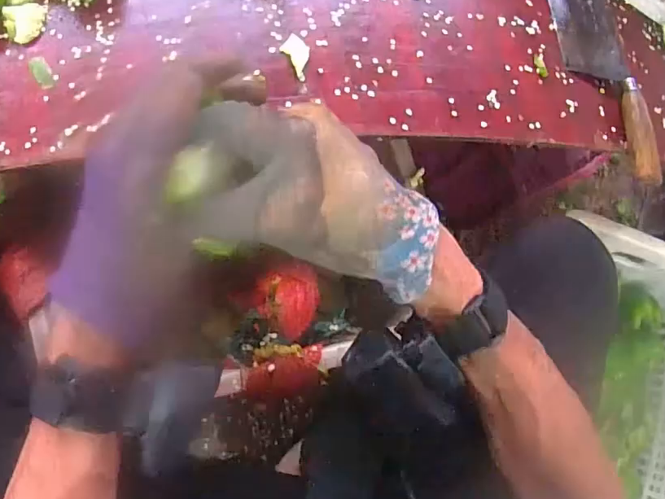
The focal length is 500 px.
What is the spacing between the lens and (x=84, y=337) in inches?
8.49

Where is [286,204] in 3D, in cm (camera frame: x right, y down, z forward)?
(-2.0, -2.0, 22.2)

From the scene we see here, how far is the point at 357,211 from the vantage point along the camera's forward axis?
225mm

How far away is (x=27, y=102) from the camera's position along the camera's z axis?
310 millimetres

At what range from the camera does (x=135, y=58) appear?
1.090 feet

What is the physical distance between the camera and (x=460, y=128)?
1.223 ft

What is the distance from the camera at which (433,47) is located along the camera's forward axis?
38.2 cm

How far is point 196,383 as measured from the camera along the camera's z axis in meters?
0.248

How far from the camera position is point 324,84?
0.354m

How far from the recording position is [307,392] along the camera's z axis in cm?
36.7
